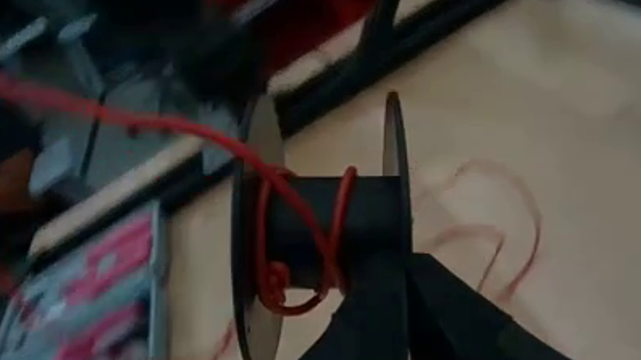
Next: the small black spool at (x=318, y=241) or the spot at pixel (x=561, y=136), which is closer to the camera?
=> The small black spool at (x=318, y=241).
How far is the spot at pixel (x=488, y=234) from me, looking through this camera?
=> About 36.4 centimeters.
Please estimate how far the spot at pixel (x=29, y=351) lies from the small black spool at (x=318, y=241).
=> About 52.7 centimeters.
Does the spot at pixel (x=564, y=225) appear closer to the camera than the spot at pixel (x=150, y=325) in this picture? (yes/no)
=> Yes.
Identify the one closer to the camera: the spot at pixel (x=29, y=351) or the spot at pixel (x=29, y=131).
=> The spot at pixel (x=29, y=351).
Can you measure the spot at pixel (x=488, y=234) to the spot at pixel (x=150, y=325)?
=> About 29.4 centimeters.
